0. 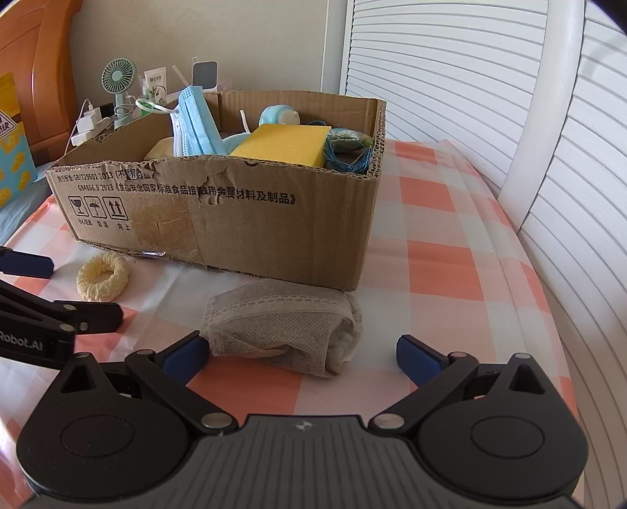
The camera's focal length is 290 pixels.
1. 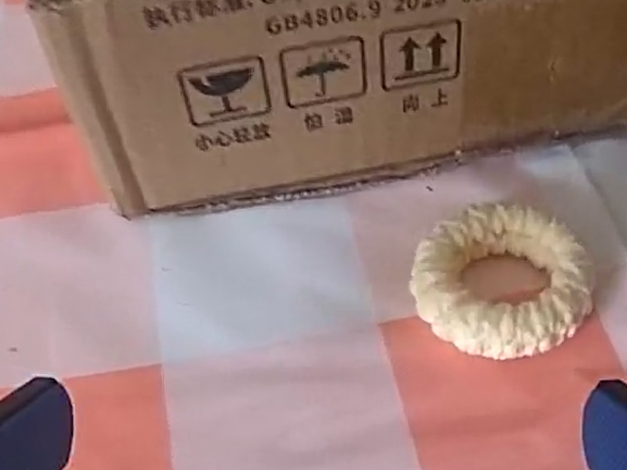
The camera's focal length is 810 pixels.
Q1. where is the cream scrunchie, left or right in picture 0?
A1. left

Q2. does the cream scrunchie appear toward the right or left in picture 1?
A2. right

